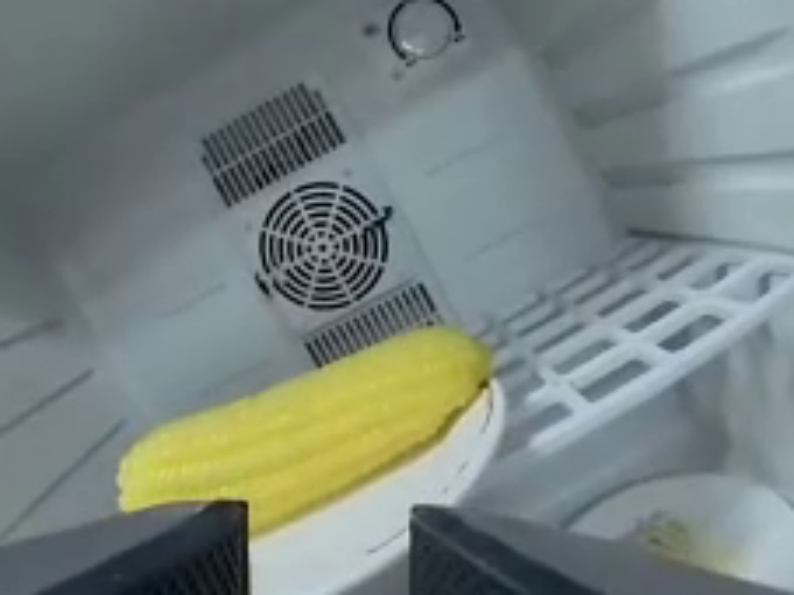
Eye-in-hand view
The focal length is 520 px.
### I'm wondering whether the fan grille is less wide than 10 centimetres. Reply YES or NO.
YES.

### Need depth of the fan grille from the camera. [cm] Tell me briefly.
The z-distance from the camera to the fan grille is 31.8 centimetres.

